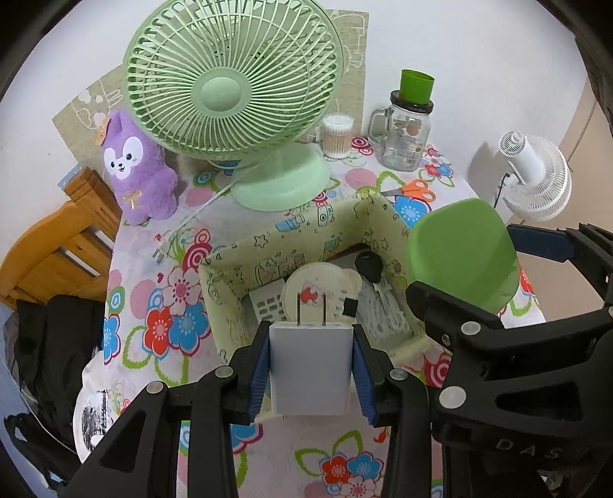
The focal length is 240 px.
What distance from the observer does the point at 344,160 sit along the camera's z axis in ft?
1.330

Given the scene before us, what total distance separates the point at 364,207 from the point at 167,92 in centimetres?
22.4

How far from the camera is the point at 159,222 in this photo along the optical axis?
36.6 centimetres

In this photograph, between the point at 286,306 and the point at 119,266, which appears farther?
the point at 119,266

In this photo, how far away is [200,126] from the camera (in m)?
0.174

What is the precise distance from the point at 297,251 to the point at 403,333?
5.78 inches

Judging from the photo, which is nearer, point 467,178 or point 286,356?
point 286,356

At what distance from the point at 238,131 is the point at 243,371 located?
0.688 feet

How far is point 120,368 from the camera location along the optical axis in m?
0.243

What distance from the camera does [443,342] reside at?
0.075 m

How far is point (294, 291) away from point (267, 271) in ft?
0.127

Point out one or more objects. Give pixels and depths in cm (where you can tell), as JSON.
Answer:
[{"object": "round cream mirror", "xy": [320, 285]}, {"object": "pale yellow fabric storage box", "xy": [238, 253], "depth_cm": 21.3}, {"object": "purple plush", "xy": [134, 169], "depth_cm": 27.5}, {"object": "white fan", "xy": [536, 184]}, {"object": "cotton swab tub", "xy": [337, 136], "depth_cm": 36.5}, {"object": "white plug charger", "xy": [311, 366], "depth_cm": 9.9}]

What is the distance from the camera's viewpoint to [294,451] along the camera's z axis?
201 millimetres

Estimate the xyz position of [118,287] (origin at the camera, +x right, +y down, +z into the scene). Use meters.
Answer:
(-0.327, 0.034, 0.306)

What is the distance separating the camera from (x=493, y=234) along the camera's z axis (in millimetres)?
130

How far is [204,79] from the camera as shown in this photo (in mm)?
129

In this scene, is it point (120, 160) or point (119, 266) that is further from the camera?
point (119, 266)

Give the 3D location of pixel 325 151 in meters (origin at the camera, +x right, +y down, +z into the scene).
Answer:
(0.031, -0.220, 0.406)
